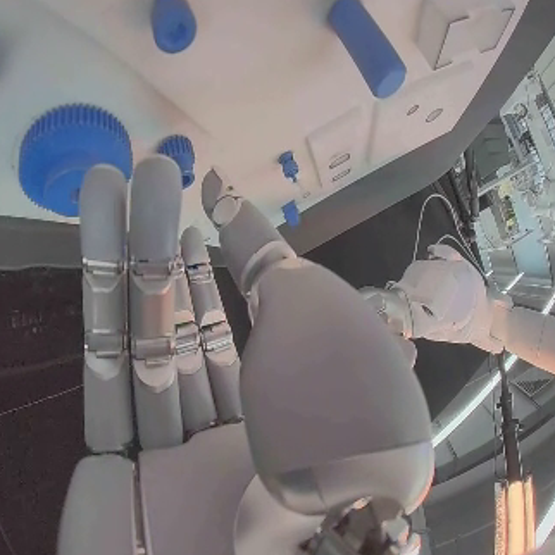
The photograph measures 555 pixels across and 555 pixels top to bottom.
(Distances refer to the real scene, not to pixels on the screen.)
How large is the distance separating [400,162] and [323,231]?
271mm

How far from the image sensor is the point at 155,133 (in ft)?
0.36

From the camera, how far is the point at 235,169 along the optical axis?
0.18 metres

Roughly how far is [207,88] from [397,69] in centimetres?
8.0

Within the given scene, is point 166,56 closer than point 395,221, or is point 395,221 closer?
point 166,56

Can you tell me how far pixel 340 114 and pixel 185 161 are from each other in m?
0.13

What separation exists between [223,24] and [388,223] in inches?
30.64

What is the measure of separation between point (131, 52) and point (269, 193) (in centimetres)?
20.1

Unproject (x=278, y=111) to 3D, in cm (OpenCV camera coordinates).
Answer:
(0.2, -8.8, 14.0)

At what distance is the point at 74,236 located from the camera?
5.60 inches

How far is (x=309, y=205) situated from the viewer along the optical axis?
1.156ft

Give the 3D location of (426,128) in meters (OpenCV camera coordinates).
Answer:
(0.186, -0.147, 0.233)

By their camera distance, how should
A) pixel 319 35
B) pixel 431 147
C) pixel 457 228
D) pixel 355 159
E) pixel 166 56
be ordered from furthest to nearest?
pixel 457 228 → pixel 431 147 → pixel 355 159 → pixel 319 35 → pixel 166 56

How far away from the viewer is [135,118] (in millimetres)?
93

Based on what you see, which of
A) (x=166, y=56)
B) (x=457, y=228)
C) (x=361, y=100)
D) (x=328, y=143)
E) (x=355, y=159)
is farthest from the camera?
(x=457, y=228)

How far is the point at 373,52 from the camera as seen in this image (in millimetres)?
71

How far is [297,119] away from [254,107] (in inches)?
1.92

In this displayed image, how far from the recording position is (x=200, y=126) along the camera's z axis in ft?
0.38

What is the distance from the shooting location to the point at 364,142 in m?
0.22

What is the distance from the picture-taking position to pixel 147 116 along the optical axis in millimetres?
97

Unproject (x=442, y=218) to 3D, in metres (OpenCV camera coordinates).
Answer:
(0.570, -0.166, 0.685)

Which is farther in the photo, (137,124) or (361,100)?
(361,100)
